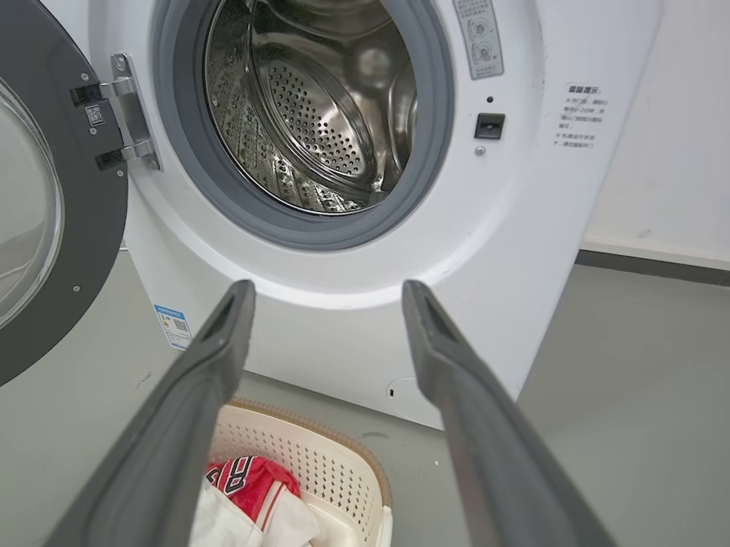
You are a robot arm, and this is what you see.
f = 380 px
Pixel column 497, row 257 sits 396 mm from the camera.
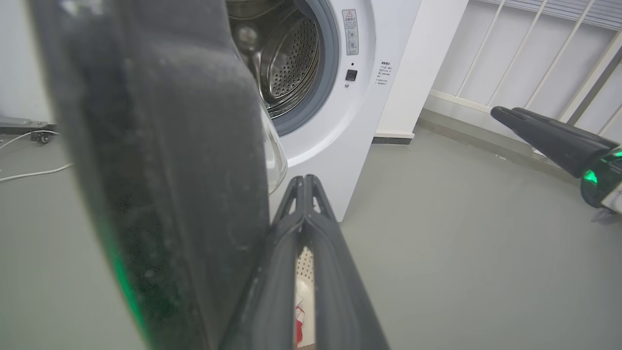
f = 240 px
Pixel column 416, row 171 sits 1161 mm from the camera.
